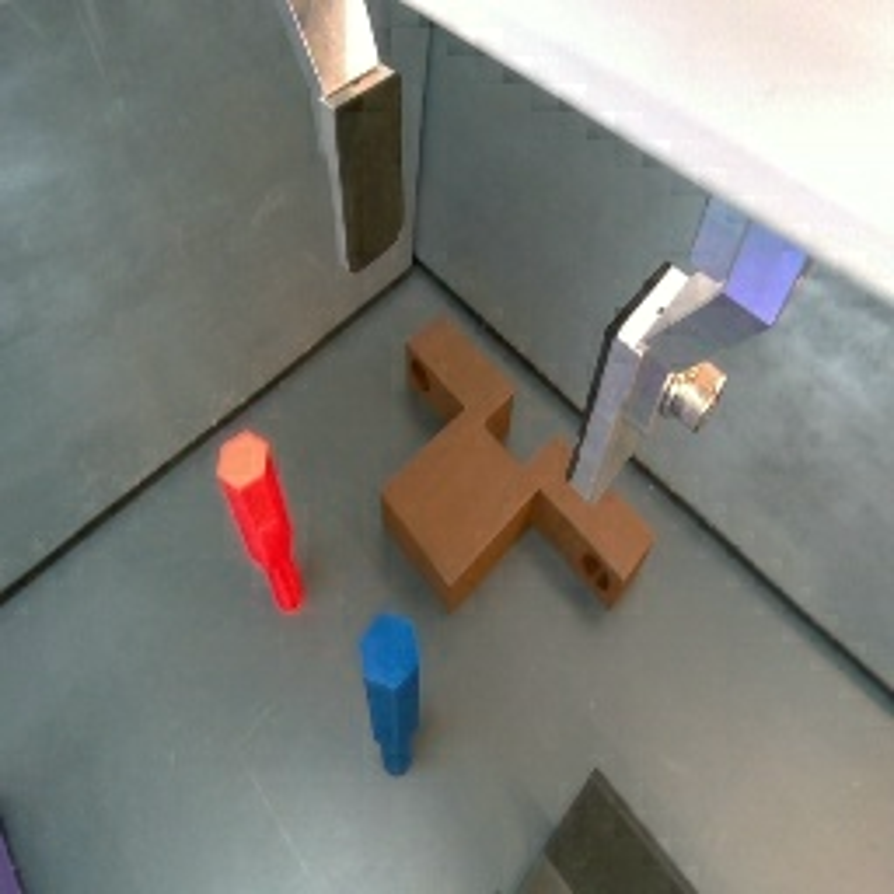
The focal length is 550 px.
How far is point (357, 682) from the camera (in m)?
0.291
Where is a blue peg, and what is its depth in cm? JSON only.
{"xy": [392, 693], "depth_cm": 19.0}
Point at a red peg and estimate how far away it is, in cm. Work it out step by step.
Position in the image: (263, 518)
Edges: (239, 531), (288, 515)
Size in pixels = √((288 - 239)² + (531 - 515)²) = 52 px
True size ≈ 2.3 cm
Distance = focal length · true size / size in pixels = 550 · 2.3 / 52 = 24.3 cm
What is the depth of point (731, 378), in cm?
32.4
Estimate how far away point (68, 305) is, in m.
0.315
